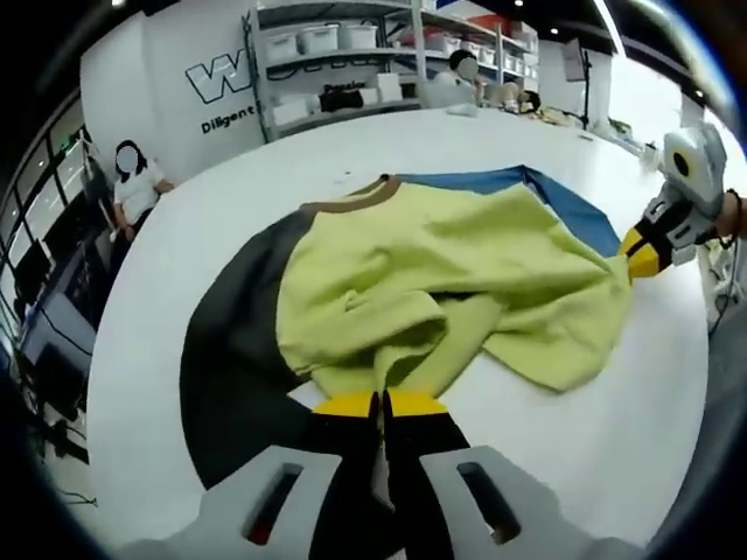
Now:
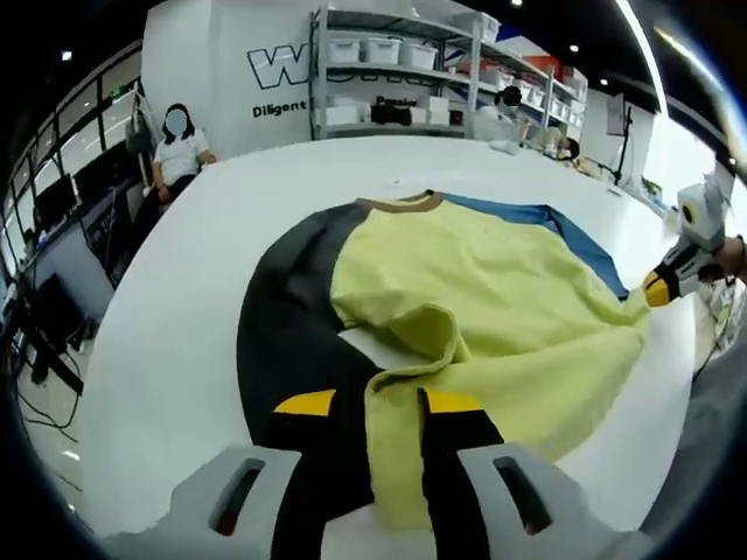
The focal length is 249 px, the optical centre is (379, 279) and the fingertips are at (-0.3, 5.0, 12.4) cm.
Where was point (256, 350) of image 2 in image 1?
[203, 433]
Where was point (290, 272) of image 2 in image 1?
[229, 321]
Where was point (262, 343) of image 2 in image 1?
[208, 424]
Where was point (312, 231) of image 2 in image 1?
[251, 260]
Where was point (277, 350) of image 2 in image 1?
[227, 425]
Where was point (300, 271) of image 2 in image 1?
[243, 313]
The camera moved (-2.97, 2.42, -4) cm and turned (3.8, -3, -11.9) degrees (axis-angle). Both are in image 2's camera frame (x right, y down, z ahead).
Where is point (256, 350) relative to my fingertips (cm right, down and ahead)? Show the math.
Same point in image 1: (203, 433)
Lens distortion: too large to triangulate
Depth by eye ≈ 13.3 cm
Right of the camera ≈ -7.5 cm
Down from the camera ≈ 4.3 cm
Offset = (right, down, depth) - fingertips = (-7.5, 4.3, 13.3) - (-0.3, 5.0, 12.4) = (-7.2, -0.7, 0.9) cm
Would closing now pinch that exact spot? no
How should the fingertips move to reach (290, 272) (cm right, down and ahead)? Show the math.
Same point in image 1: (229, 321)
Lens distortion: too large to triangulate
Depth by eye ≈ 19.7 cm
Right of the camera ≈ -7.4 cm
Down from the camera ≈ -0.6 cm
Offset = (right, down, depth) - fingertips = (-7.4, -0.6, 19.7) - (-0.3, 5.0, 12.4) = (-7.1, -5.6, 7.3) cm
Would closing now pinch that exact spot? no
